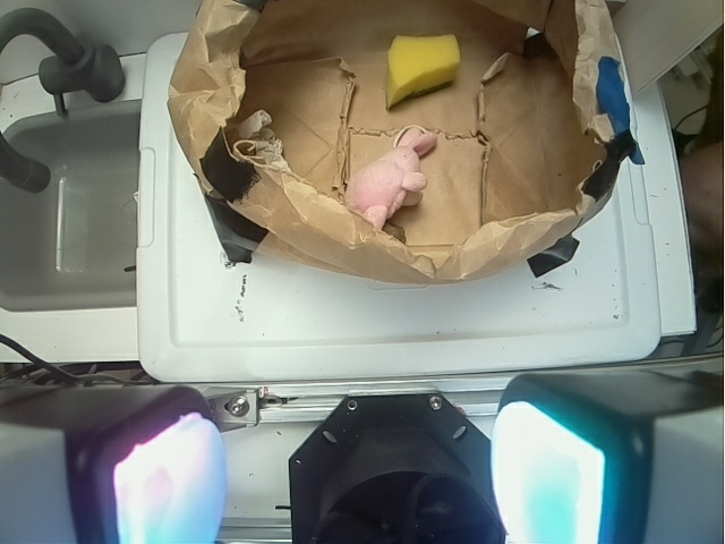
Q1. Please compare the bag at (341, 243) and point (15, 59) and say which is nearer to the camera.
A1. the bag at (341, 243)

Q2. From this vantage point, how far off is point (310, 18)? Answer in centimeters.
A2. 27.9 cm

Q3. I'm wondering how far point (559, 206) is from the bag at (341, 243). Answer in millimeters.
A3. 200 mm

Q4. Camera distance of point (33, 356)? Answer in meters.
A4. 0.304 m

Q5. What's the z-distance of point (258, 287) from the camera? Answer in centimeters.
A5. 29.1 cm

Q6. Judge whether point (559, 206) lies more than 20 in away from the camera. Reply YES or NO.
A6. NO

